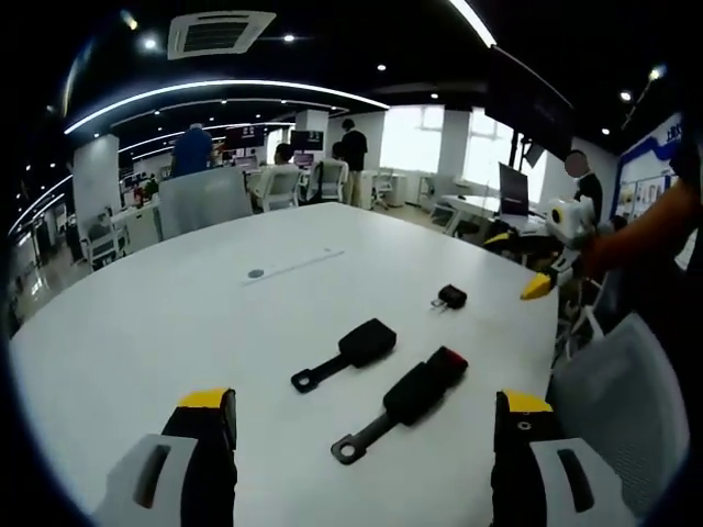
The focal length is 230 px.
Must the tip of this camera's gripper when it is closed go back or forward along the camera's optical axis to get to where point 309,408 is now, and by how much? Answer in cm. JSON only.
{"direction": "forward", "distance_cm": 11.6}

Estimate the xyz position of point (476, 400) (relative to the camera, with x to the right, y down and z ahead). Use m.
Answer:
(0.148, 0.155, 0.245)

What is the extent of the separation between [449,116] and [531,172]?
1962 mm

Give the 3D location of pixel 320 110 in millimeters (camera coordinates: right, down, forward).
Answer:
(-1074, -4442, 4825)

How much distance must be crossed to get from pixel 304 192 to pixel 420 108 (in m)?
3.49

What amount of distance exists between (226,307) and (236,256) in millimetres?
236

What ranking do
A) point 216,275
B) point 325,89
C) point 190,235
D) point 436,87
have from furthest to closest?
point 325,89 > point 436,87 > point 190,235 > point 216,275

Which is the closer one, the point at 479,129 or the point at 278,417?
the point at 278,417

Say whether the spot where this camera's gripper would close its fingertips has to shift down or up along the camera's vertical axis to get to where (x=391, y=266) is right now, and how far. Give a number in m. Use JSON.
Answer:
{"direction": "up", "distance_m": 0.092}

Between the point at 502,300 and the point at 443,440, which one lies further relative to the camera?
the point at 502,300

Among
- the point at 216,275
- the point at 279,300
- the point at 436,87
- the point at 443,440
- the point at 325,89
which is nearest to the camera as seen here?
the point at 443,440

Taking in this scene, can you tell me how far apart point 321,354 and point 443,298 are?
10.30 inches

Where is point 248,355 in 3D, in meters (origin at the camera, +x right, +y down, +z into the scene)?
(-0.159, 0.106, 0.289)

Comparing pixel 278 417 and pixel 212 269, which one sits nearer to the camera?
pixel 278 417

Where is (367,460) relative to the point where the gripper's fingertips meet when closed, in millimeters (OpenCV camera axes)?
(3, 122, 66)

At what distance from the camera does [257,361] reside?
28.1cm

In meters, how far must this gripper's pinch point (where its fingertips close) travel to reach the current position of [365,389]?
0.17

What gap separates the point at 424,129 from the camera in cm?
406.3

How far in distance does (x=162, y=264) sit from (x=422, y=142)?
507.4 centimetres

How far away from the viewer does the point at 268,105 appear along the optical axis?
4335mm

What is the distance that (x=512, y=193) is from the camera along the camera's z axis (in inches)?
30.86

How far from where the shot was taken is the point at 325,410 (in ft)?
0.76

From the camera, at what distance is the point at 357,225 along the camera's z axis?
842 millimetres

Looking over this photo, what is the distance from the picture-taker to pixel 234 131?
249.1cm

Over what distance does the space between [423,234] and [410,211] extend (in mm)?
3814

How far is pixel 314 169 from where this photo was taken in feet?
8.48

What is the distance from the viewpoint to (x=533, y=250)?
0.31m
